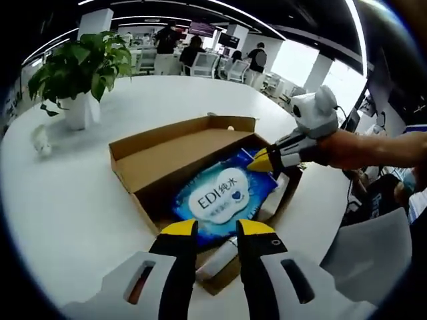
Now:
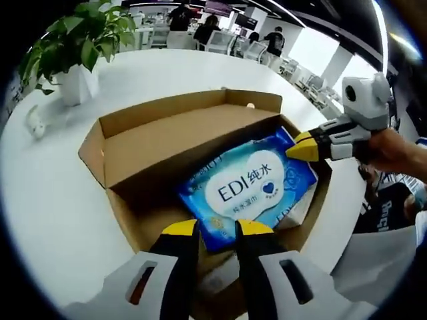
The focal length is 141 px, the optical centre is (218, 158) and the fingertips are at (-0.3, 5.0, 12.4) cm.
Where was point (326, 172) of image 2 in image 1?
[296, 174]
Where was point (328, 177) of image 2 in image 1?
[298, 178]
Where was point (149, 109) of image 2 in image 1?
[150, 137]
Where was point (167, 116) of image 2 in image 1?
[163, 141]
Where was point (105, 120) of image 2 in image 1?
[114, 146]
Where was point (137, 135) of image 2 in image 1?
[139, 158]
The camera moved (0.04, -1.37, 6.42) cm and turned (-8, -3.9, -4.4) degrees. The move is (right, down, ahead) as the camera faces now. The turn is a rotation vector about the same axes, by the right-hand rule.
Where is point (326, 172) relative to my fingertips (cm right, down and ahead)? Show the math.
In image 1: (296, 174)
Lens distortion: too large to triangulate
Estimated depth ≈ 19.4 cm
Right of the camera ≈ 19.0 cm
Down from the camera ≈ 2.4 cm
From the fingertips = (right, down, depth) - fingertips = (19.0, 2.4, 19.4) - (-0.3, 5.0, 12.4) = (19.3, -2.6, 7.0) cm
Between the fingers? no
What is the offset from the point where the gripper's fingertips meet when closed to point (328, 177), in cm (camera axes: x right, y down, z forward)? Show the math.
In image 1: (298, 178)
Lens distortion: too large to triangulate
Estimated depth ≈ 18.0 cm
Right of the camera ≈ 18.2 cm
Down from the camera ≈ 3.1 cm
From the fingertips = (right, down, depth) - fingertips = (18.2, 3.1, 18.0) - (-0.3, 5.0, 12.4) = (18.5, -1.9, 5.6) cm
Between the fingers? no
